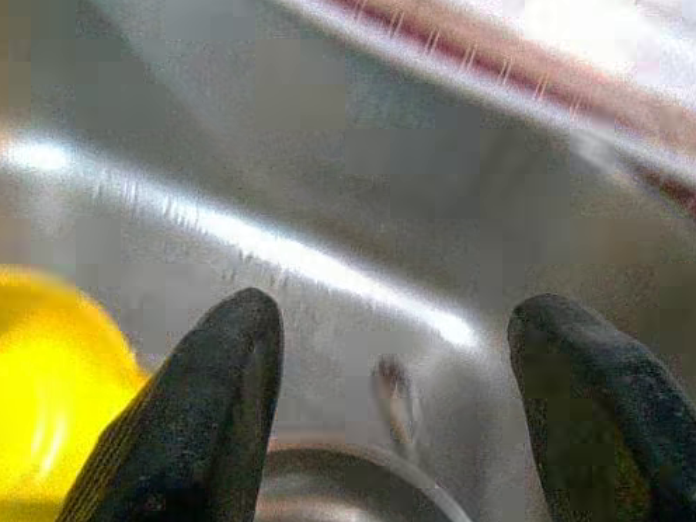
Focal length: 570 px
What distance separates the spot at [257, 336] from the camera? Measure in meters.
0.082 meters
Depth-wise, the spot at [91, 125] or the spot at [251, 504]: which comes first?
The spot at [251, 504]
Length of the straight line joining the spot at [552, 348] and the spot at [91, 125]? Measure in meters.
0.301 meters
